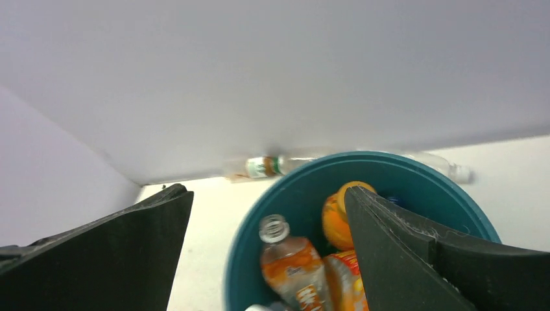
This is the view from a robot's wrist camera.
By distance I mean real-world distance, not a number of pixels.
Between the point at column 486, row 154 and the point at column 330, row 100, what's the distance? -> 0.319 metres.
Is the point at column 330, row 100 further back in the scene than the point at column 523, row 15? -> Yes.
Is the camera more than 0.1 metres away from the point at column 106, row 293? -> No.
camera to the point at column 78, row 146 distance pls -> 0.817 metres.
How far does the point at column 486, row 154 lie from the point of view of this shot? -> 0.539 metres.
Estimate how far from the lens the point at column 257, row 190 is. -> 0.728 metres.
